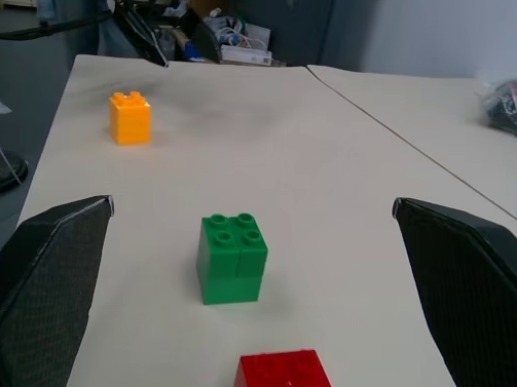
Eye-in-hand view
* **the yellow-orange cube distance from viewpoint:** 35.6 cm
* **breadth of the yellow-orange cube:** 3.6 cm
